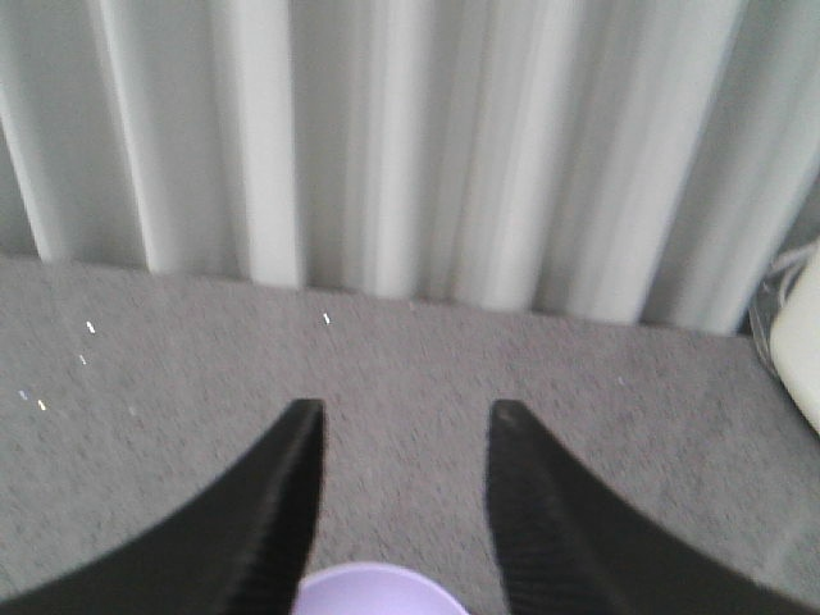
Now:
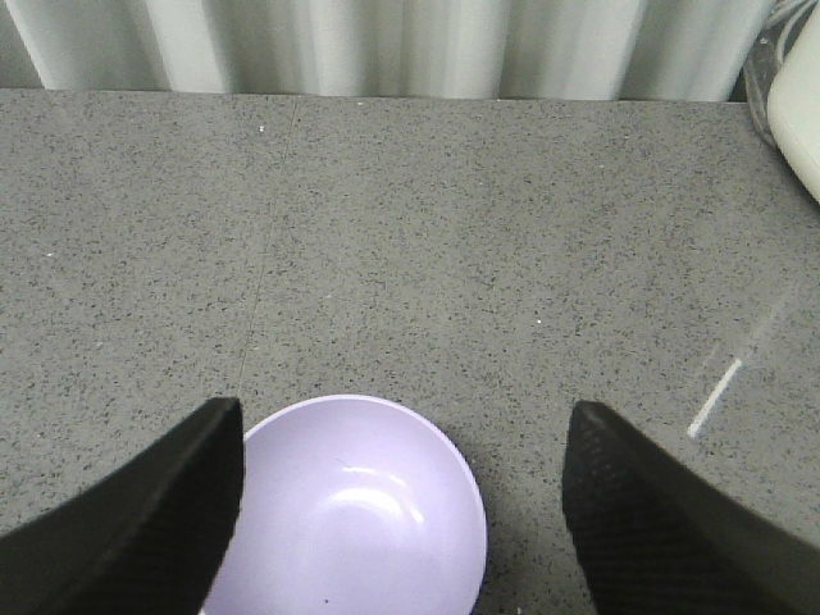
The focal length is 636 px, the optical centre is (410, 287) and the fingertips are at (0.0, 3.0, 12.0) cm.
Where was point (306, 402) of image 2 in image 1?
[341, 570]
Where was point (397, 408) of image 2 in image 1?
[424, 582]
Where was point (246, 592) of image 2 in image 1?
out of view
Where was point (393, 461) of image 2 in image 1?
out of view
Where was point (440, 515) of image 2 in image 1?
out of view
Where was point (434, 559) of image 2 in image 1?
out of view
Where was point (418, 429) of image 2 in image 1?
[443, 606]
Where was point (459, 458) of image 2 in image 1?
out of view
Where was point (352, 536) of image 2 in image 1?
out of view
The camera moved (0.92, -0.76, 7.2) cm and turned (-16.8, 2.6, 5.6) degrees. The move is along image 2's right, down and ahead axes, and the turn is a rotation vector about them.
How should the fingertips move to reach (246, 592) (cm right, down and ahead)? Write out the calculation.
In image 1: out of view, so can't triangulate
Depth by eye ≈ 29.8 cm
Right of the camera = (x - centre x) * depth / focal length = (246 - 410) * 29.8 / 636 = -7.7 cm
Down from the camera = (y - centre y) * depth / focal length = (592 - 287) * 29.8 / 636 = 14.3 cm
From the fingertips = (right, down, depth) - fingertips = (-7.7, 14.3, 29.8) - (0.0, 3.0, 12.0) = (-7.7, 11.3, 17.8) cm
Between the fingers? no
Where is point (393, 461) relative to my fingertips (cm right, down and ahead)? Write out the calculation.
In image 1: out of view, so can't triangulate
Depth by eye ≈ 34.4 cm
Right of the camera = (x - centre x) * depth / focal length = (393 - 410) * 34.4 / 636 = -0.9 cm
Down from the camera = (y - centre y) * depth / focal length = (461 - 287) * 34.4 / 636 = 9.4 cm
From the fingertips = (right, down, depth) - fingertips = (-0.9, 9.4, 34.4) - (0.0, 3.0, 12.0) = (-0.9, 6.4, 22.4) cm
Between the fingers? no
